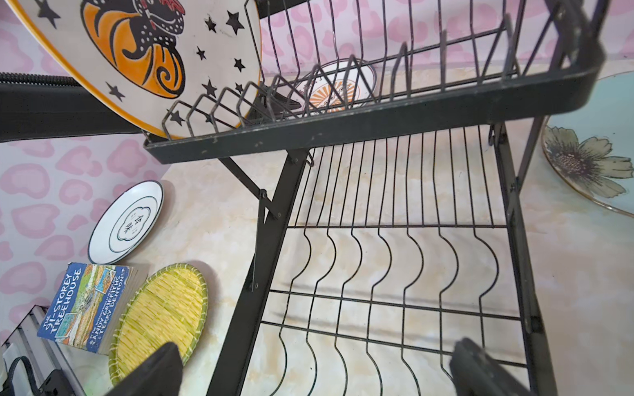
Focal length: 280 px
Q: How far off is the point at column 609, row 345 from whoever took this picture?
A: The estimated depth of the point at column 609, row 345 from the camera is 9.3 inches.
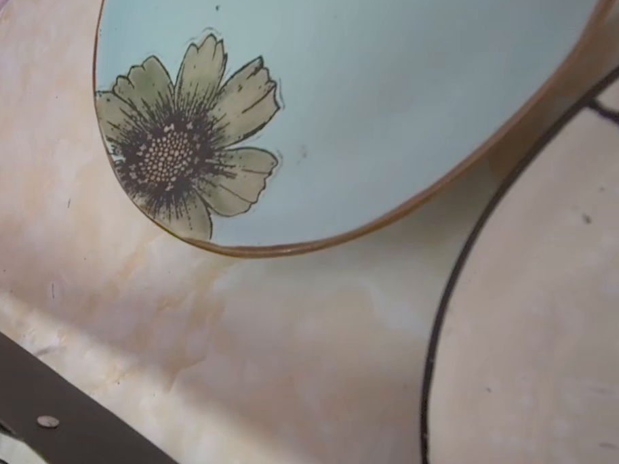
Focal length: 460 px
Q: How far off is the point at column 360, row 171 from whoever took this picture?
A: The estimated depth of the point at column 360, row 171 from the camera is 6.5 inches.
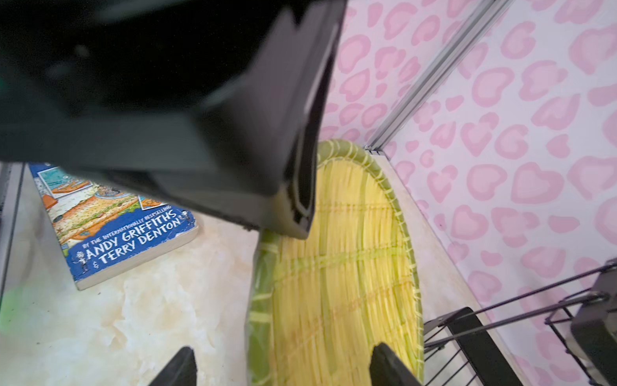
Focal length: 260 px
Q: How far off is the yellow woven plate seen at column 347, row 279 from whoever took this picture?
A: The estimated depth of the yellow woven plate seen at column 347, row 279 from the camera is 6.2 inches.
